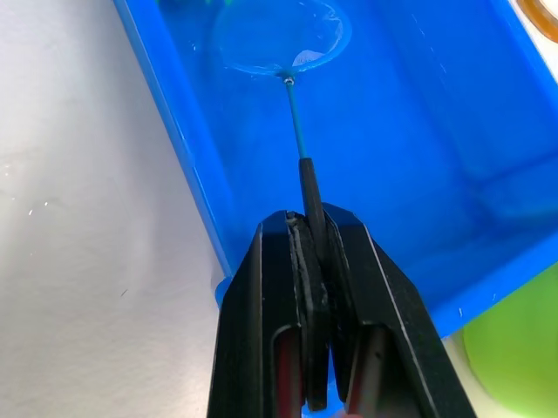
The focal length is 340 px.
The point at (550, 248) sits 0.146 meters from the camera.
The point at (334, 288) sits 0.068 meters from the camera.
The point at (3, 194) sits 0.150 meters from the camera.
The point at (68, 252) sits 0.153 meters from the camera.
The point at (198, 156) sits 0.109 meters from the camera.
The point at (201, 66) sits 0.174 meters from the camera.
